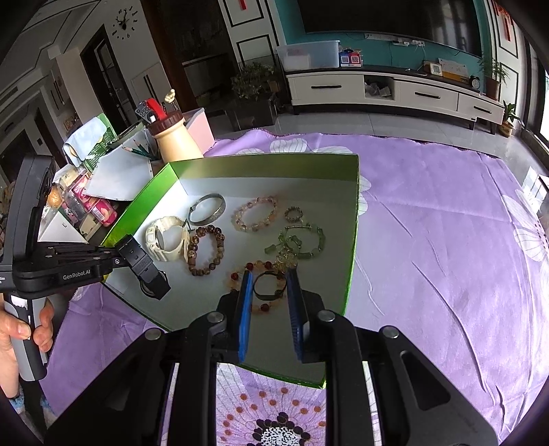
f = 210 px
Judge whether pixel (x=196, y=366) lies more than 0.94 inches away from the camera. yes
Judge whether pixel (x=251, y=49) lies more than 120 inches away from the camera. no
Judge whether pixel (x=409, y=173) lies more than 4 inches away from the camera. yes
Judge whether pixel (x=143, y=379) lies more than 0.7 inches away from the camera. yes
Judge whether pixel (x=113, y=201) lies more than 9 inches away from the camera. yes
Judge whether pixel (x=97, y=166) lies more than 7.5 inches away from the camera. yes
